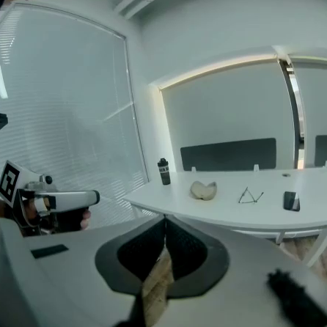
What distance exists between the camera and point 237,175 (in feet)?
2.447

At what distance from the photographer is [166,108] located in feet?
3.977

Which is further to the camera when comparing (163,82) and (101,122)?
(163,82)

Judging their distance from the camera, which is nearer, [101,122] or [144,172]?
[101,122]

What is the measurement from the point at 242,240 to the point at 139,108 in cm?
113.3

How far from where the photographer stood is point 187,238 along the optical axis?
76 mm

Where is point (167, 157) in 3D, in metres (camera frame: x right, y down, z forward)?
(0.047, -0.072, 1.278)

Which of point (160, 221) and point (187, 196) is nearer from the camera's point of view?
point (160, 221)

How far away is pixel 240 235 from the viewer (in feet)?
0.220

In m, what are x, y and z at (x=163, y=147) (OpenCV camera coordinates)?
(-0.004, -0.177, 1.230)

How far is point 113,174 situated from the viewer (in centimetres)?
81.5

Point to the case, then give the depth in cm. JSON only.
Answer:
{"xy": [204, 190], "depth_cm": 63.6}

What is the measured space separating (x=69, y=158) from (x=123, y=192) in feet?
1.570

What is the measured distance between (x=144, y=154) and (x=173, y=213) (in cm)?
65.5

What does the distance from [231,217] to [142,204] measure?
49.1 centimetres

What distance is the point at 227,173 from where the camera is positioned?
0.827 metres

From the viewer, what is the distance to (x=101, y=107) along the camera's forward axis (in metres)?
0.732

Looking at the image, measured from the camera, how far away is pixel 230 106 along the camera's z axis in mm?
854
